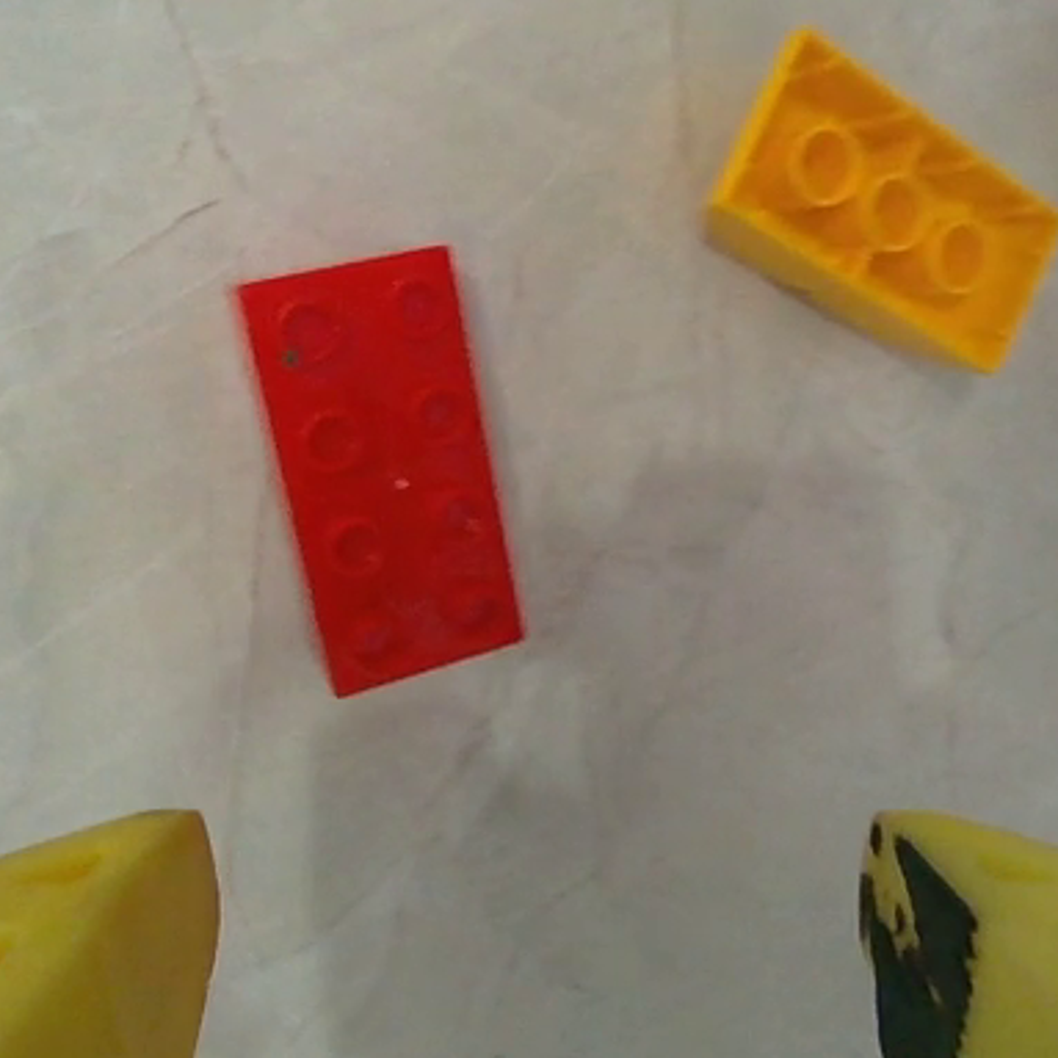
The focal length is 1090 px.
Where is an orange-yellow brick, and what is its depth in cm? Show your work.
Pixel: (852, 200)
Edge pixels: (833, 310), (938, 125)
Size in pixels = √((938 - 833)² + (310 - 125)²) = 213 px
Real size ≈ 3.5 cm
Depth = focal length × real size / size in pixels = 1090 × 3.5 / 213 = 17.9 cm
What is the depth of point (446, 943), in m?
0.199
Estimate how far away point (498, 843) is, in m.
0.199
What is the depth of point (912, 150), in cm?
18.3
